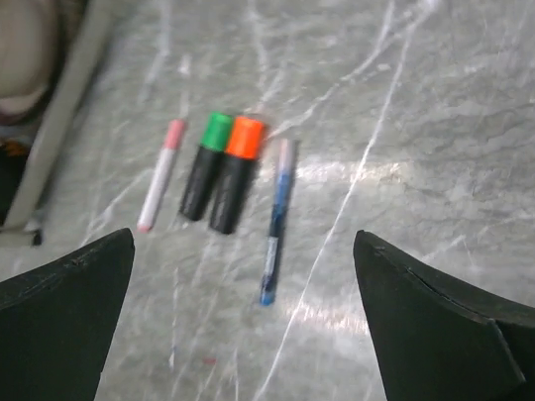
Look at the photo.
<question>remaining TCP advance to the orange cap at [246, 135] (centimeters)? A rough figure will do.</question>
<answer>17 cm</answer>
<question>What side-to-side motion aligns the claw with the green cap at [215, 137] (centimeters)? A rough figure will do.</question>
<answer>3 cm to the left</answer>
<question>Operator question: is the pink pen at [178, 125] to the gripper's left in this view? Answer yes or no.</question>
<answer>Yes</answer>
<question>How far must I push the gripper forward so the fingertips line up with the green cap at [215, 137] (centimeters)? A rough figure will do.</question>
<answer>18 cm</answer>
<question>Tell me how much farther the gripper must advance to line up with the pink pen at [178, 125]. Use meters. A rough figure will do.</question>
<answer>0.22 m</answer>
